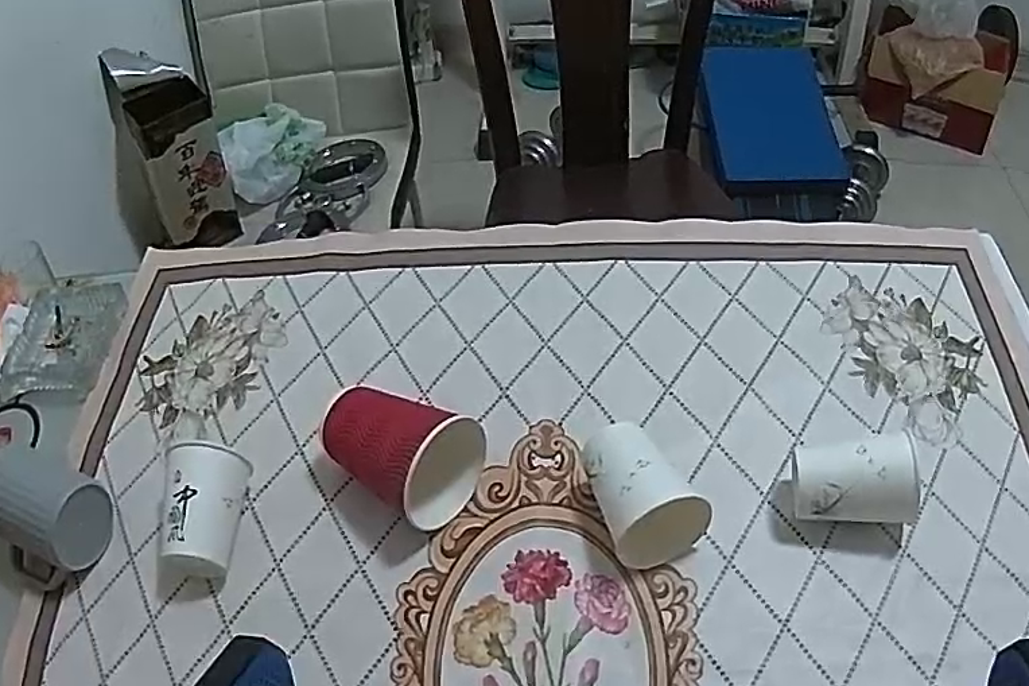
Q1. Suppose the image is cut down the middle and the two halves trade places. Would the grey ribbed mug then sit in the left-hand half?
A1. no

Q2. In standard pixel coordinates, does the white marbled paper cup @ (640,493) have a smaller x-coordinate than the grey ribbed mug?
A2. no

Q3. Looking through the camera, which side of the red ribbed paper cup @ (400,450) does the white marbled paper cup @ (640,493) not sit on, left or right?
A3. left

